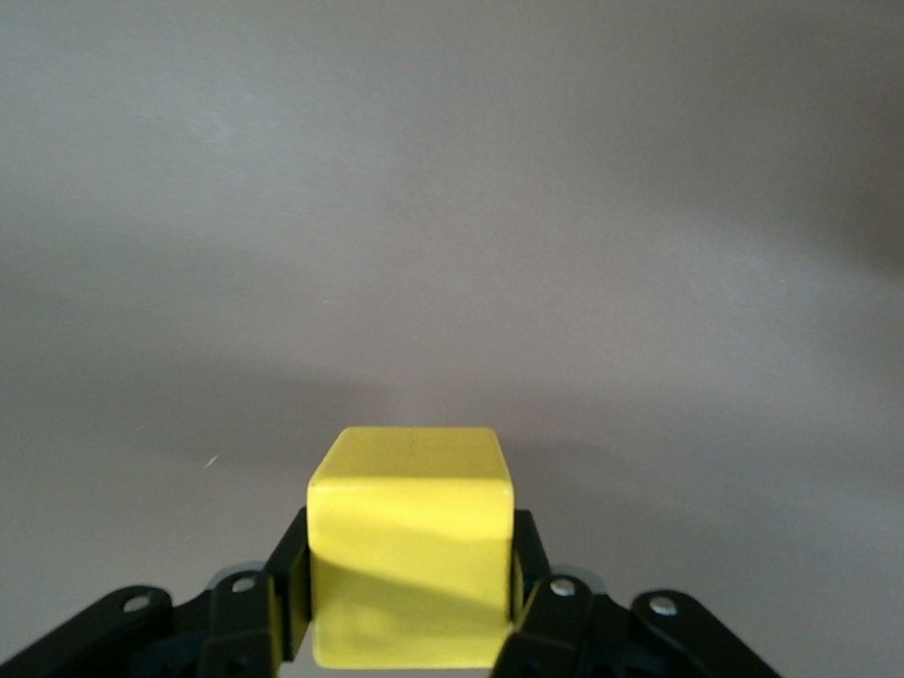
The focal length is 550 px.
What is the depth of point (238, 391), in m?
0.27
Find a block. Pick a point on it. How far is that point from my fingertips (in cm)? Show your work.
Where the fingertips would meet: at (419, 540), depth ≈ 16.4 cm
Block: at (408, 545), depth ≈ 13.2 cm
Ahead = object depth - fingertip depth = 13.2 - 16.4 = -3.2 cm
Right of the fingertips ≈ 0.0 cm
Down from the fingertips ≈ -1.0 cm
Distance = √(ahead² + right² + down²) = √((-3.2)² + 0.0² + (-1.0)²) = 3.4 cm
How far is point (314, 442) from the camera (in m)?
0.27
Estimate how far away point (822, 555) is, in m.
0.27
